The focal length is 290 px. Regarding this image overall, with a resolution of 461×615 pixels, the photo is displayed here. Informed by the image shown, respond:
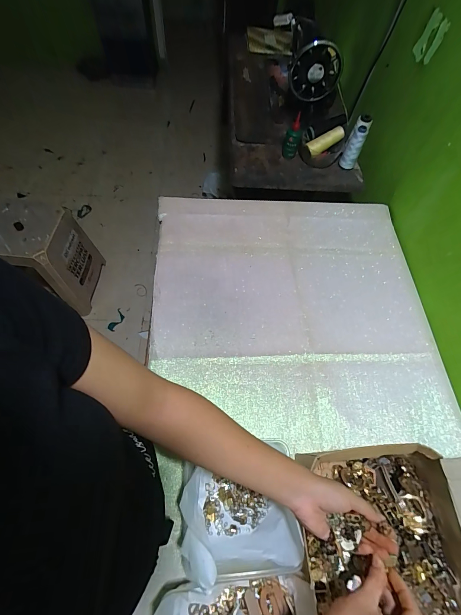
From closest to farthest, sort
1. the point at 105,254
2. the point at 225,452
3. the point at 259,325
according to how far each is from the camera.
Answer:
the point at 225,452 < the point at 259,325 < the point at 105,254

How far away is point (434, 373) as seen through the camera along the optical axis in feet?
1.94

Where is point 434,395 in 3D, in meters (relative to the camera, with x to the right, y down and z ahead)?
(0.399, 0.172, 0.573)

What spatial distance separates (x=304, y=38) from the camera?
91.7 cm

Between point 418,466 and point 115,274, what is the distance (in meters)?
1.53

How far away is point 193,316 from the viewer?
0.62 meters

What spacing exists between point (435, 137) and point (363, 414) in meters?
0.64

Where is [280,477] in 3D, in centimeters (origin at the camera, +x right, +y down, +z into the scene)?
(6.0, 20.4, 35.2)

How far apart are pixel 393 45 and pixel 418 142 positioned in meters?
0.33

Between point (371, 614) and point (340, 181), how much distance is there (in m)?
0.93

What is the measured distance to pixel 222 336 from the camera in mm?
603

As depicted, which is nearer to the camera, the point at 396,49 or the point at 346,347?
the point at 346,347

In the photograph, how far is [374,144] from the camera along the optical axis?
2.921 ft

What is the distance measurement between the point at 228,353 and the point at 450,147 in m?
0.63

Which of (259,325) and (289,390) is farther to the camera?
(259,325)

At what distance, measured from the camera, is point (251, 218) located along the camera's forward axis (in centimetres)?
76.8

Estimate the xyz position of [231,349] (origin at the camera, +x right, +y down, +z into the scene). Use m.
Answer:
(0.002, 0.086, 0.594)

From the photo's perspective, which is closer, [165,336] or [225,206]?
[165,336]

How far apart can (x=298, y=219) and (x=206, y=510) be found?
67.2 centimetres

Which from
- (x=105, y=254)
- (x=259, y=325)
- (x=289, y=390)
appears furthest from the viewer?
(x=105, y=254)

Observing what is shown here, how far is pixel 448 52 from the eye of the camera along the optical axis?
66.4 cm

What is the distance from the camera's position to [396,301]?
2.200 ft

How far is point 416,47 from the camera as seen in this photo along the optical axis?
0.71m
